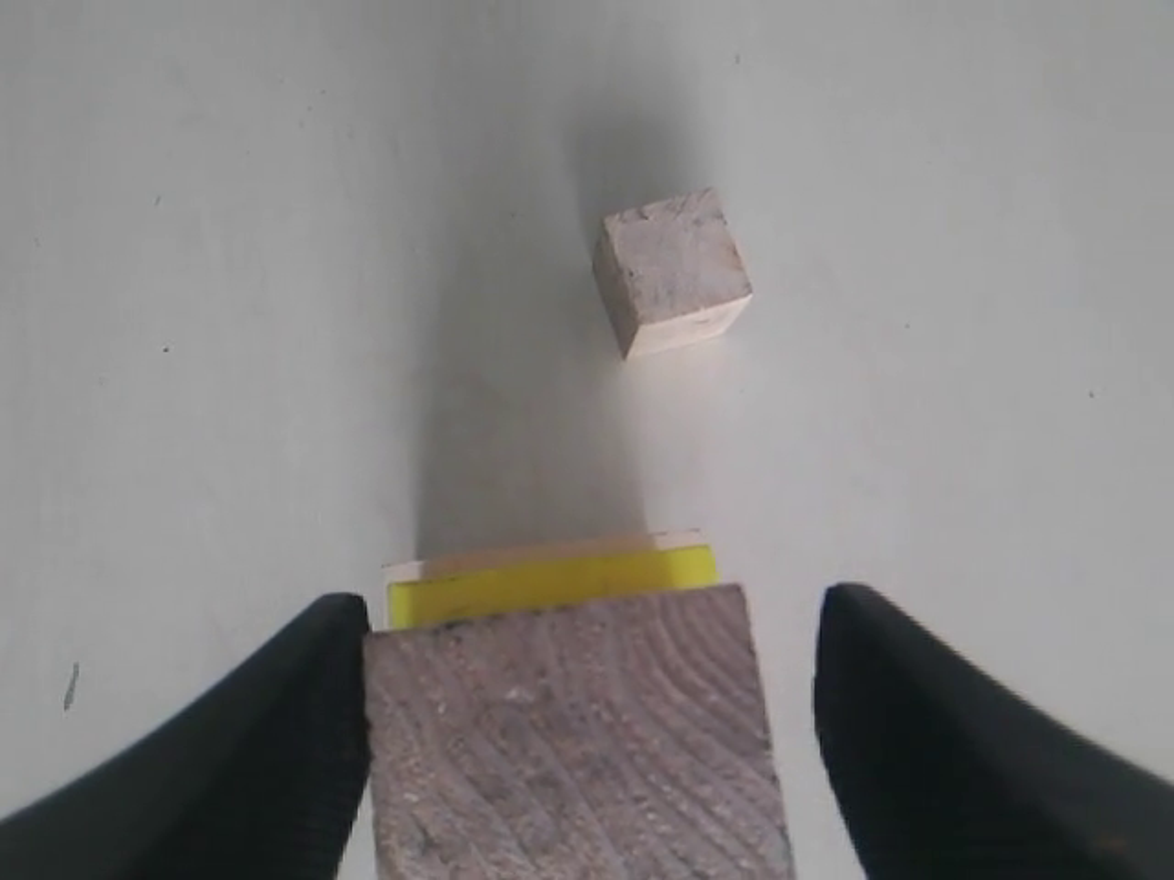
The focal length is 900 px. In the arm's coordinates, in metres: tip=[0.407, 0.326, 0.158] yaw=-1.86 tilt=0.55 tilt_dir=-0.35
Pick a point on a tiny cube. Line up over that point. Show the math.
Tiny cube: pixel (670, 274)
Spot straight below the gripper: (595, 660)
Gap right in the image ≈ 0.033 m
Gap up in the image ≈ 0.107 m
Image right, in the arm's axes = (cos(yaw), sin(yaw)) = (cos(-1.86), sin(-1.86)) = (-0.285, -0.958)
Image up, in the arm's axes = (-sin(yaw), cos(yaw)) = (0.958, -0.285)
Move = gap right × image right + gap up × image up = 0.033 × (-0.285, -0.958) + 0.107 × (0.958, -0.285) = (0.093, -0.062) m
Target = tip + move = (0.407, 0.326) + (0.093, -0.062) = (0.500, 0.264) m
Distance to move = √(0.093² + (-0.062)²) = 0.112 m
Lined up before the move (within 0.02 m)? 0.112 ≥ 0.02, so no
